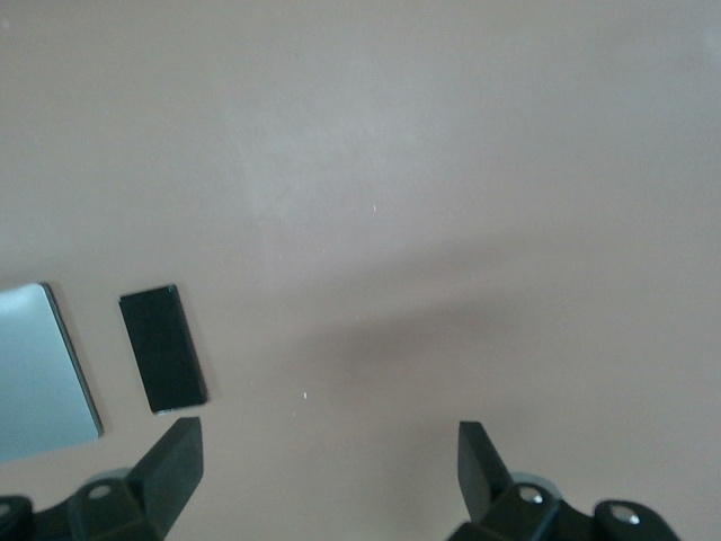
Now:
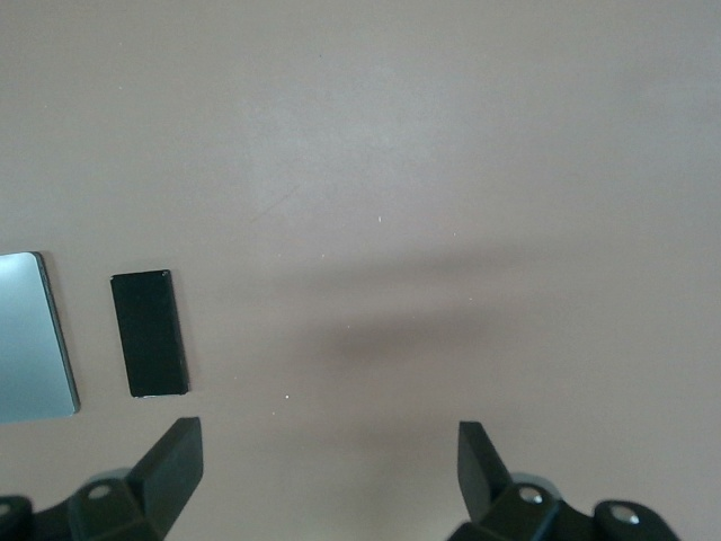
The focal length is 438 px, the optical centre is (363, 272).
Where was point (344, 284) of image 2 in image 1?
[347, 277]
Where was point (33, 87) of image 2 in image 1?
[22, 122]
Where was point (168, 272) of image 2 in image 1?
[174, 286]
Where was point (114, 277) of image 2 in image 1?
[122, 298]
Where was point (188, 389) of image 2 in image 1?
[206, 399]
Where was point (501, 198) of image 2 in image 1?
[492, 173]
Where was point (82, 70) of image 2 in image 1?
[68, 99]
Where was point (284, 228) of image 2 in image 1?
[282, 229]
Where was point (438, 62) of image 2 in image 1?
[413, 47]
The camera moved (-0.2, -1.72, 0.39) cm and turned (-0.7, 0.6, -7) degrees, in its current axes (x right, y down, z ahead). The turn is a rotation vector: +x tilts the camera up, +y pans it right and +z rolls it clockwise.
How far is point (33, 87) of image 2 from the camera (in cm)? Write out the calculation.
Match in image 1: (22, 122)
Lens distortion: small
Corrected for the turn = (22, 122) rotated by (0.7, -0.6, 7) degrees = (34, 73)
Parallax in y = 73 − 87 = -14 px
Pixels from centre = 73 − 272 = -199 px
Depth = (focal length × move down − pixels from centre × move ahead) / parallax = (438 × (-1.72) − (-199) × 0.39) / (-14) = (-753.36 − (-77.61)) / (-14) = -675.75 / (-14) = 48.3 cm
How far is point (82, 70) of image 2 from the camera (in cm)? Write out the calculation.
Match in image 1: (68, 99)
Lens distortion: small
Corrected for the turn = (68, 99) rotated by (0.7, -0.6, 7) degrees = (84, 56)
Parallax in y = 56 − 70 = -14 px
Pixels from centre = 56 − 272 = -216 px
Depth = (focal length × move down − pixels from centre × move ahead) / parallax = (438 × (-1.72) − (-216) × 0.39) / (-14) = (-753.36 − (-84.24)) / (-14) = -669.12 / (-14) = 47.8 cm
